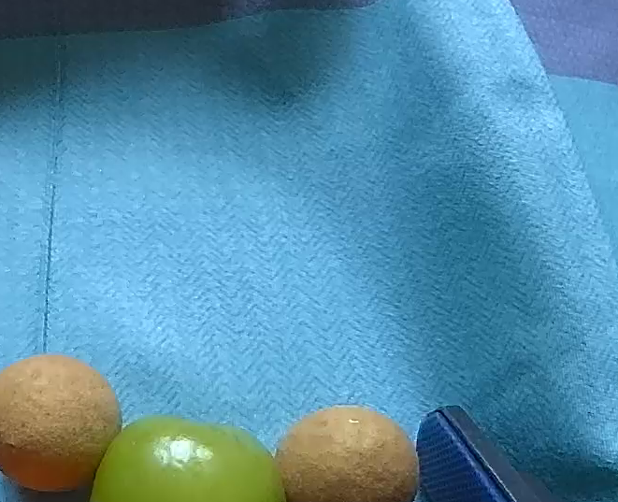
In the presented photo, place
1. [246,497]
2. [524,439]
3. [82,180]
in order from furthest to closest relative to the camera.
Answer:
1. [82,180]
2. [524,439]
3. [246,497]

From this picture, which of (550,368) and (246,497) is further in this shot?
(550,368)

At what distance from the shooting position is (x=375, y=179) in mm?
133

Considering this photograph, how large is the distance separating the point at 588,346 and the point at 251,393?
0.068 meters

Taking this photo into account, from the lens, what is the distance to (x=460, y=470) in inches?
3.72

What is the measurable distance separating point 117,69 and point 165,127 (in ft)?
0.073

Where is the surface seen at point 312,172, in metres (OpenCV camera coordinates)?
(0.001, -0.019, 0.137)

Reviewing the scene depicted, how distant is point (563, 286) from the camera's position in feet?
0.347

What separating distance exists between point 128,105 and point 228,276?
5.2 centimetres

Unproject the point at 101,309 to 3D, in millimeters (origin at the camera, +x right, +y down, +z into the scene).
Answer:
(-43, 13, 116)

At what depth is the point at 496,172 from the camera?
118 millimetres

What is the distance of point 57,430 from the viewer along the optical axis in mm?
85

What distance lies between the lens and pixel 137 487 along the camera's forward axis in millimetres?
77

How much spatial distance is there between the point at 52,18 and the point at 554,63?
0.162m

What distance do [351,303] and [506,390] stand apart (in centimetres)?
3.8

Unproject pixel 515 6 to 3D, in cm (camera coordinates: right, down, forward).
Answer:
(8.0, -8.8, 19.1)

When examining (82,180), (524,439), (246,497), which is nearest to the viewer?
(246,497)

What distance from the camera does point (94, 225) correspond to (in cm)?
12.4

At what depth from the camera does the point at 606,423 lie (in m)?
0.093

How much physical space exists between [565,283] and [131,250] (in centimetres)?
9.2

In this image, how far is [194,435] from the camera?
0.085m

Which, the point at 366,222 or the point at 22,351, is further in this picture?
the point at 366,222
